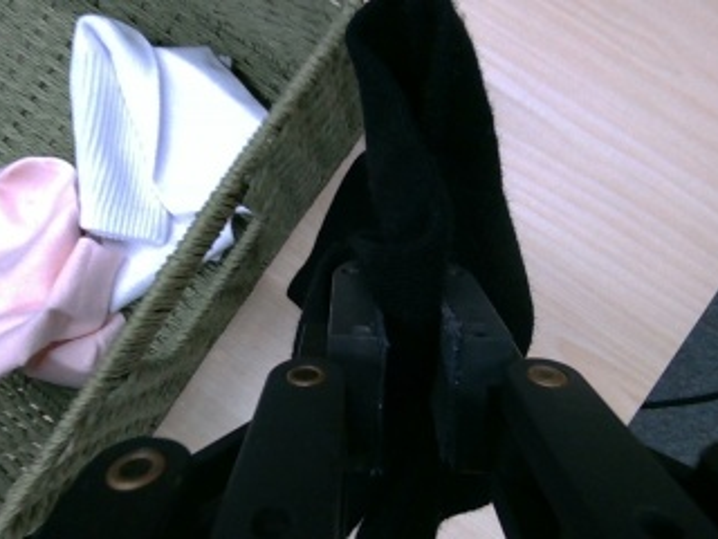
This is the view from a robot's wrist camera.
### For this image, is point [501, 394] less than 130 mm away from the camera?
Yes.

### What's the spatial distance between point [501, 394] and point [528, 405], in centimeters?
Estimated: 1.1 cm.

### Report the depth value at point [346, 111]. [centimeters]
That's 24.2 cm.

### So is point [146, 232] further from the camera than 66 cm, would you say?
No.

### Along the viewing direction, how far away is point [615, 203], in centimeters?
It's 28.8 cm away.

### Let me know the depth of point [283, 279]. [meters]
The camera is 0.298 m from point [283, 279].

